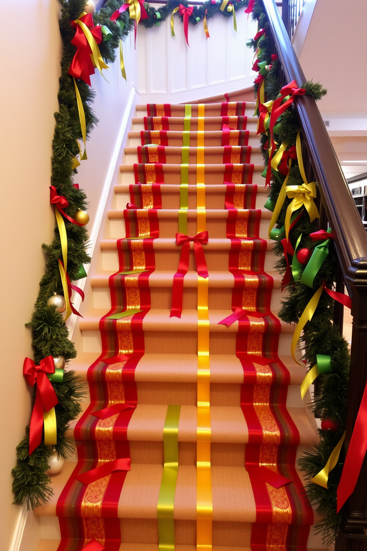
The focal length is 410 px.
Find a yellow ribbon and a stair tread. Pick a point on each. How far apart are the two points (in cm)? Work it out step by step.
Yellow ribbon: at (301, 194), depth ~ 162.4 cm
Stair tread: at (186, 493), depth ~ 148.6 cm
Gap in the image plane ~ 120.9 cm
Depth gap = 162.4 - 148.6 = 13.8 cm
Straight-line distance = sqrt(gap in the image plane**2 + depth gap**2) = sqrt(120.9**2 + 13.8**2) = 121.7 cm
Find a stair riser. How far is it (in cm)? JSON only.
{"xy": [181, 346], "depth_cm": 192.8}
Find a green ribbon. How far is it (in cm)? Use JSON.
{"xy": [316, 262], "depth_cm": 142.7}
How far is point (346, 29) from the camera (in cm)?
259.3
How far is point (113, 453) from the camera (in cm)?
164.4
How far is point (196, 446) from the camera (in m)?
1.607
